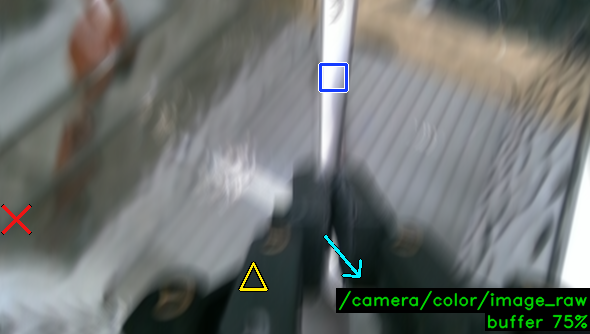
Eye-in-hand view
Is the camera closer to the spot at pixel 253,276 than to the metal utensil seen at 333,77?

Yep

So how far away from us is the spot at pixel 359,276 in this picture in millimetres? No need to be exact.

Approx. 77 millimeters

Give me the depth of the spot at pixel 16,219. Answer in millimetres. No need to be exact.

Approx. 124 millimeters

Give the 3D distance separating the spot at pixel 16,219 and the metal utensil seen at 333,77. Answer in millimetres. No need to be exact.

Approx. 140 millimeters

